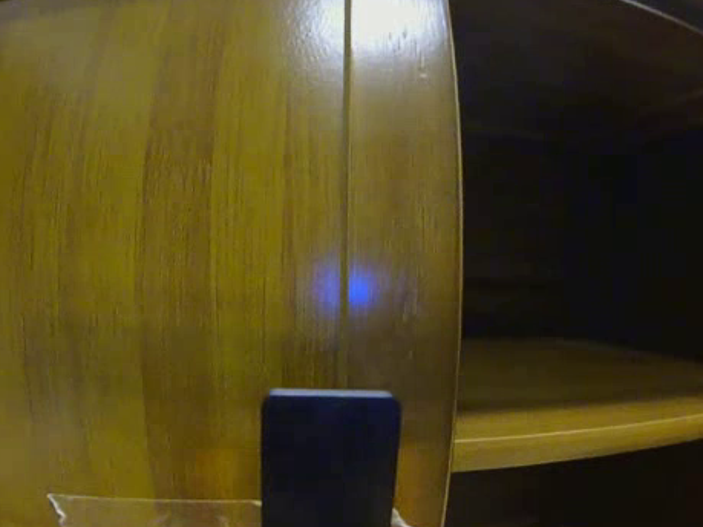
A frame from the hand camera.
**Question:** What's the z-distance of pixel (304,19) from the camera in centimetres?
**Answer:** 14.4 centimetres

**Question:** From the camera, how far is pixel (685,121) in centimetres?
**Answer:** 33.2 centimetres

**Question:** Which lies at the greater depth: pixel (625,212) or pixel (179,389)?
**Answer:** Pixel (625,212)

